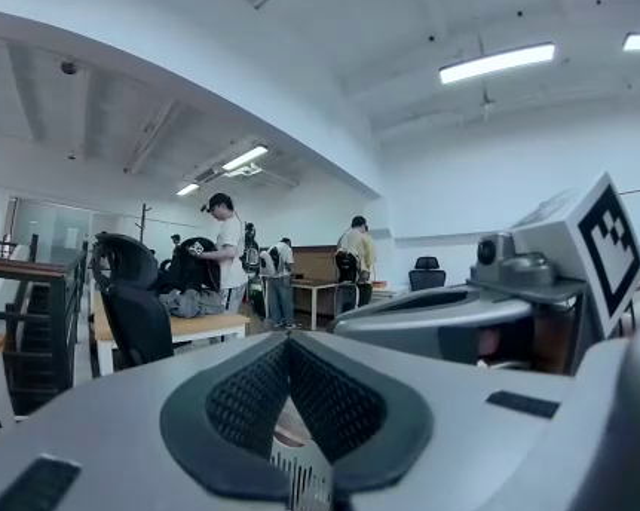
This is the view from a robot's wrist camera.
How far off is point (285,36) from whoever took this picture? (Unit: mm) Around 1590 millimetres.
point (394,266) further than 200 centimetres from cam Yes.
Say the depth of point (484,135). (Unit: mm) Point (484,135) sits about 2649 millimetres away.
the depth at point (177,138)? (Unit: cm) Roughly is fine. Its depth is about 339 centimetres.
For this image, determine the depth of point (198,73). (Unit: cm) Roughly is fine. Maybe 96 centimetres.
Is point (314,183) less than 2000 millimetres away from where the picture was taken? No.
